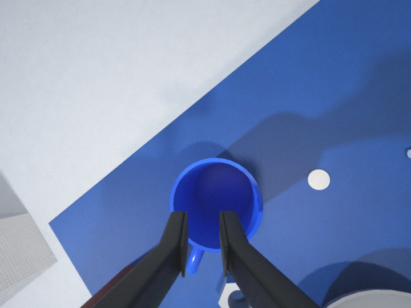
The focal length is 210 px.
* **larger camera distance the spot at pixel (53, 132) or the mug located at (212, 199):** The spot at pixel (53, 132).
* **the nut located at (225, 292) z distance from camera:** 8.5 inches.
* **the coin located at (318, 179) depth from viewpoint:** 8.9 inches.
* **camera-to-spot at pixel (27, 89) distance:** 53.3 inches.
* **the spot at pixel (398, 70) distance to camera:** 8.7 inches.
* **d(the spot at pixel (103, 66), the nut located at (225, 292)):** 55.6 inches.
* **nearest pick (the spot at pixel (328, 43), the spot at pixel (70, 24)):** The spot at pixel (328, 43).
* **further back: the spot at pixel (302, 149) or the spot at pixel (103, 66):** The spot at pixel (103, 66).
